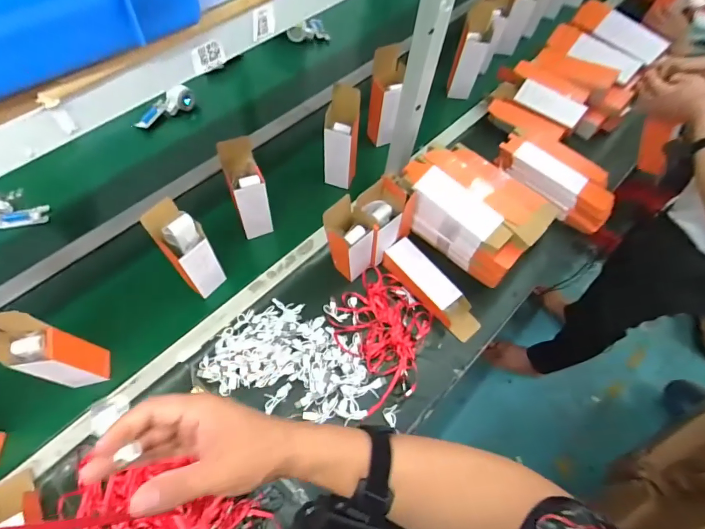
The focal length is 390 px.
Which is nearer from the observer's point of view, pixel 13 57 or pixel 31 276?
pixel 13 57

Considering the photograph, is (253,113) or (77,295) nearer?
(77,295)

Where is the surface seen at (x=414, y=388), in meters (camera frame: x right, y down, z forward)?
(0.122, 0.246, 0.764)

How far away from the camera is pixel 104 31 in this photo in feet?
1.033

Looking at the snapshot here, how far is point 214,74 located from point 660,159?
1.245 meters

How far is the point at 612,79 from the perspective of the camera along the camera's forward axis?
1.001 metres

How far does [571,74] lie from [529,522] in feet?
3.751

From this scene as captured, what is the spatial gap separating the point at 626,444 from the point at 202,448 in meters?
1.658

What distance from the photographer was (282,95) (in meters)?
1.333

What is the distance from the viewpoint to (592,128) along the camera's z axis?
1117mm

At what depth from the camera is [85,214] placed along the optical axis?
106.2 centimetres

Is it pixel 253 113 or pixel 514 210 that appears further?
pixel 253 113

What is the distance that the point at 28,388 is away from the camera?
80.7cm

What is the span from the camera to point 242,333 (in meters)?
0.794

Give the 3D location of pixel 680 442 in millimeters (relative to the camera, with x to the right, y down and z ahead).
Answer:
(892, 484, 1048)

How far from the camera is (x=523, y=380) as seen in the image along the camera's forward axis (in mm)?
1638

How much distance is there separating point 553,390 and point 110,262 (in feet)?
5.474

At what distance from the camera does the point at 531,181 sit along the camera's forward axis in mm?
934

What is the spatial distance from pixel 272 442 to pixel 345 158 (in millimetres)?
707

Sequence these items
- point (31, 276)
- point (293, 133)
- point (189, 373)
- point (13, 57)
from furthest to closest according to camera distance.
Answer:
point (293, 133) > point (31, 276) > point (189, 373) > point (13, 57)

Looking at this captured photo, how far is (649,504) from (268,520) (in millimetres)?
1069

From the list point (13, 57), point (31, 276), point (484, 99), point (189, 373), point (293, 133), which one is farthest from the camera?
point (484, 99)

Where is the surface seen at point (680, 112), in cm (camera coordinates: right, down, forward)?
(68.9, -32.0, 81.3)
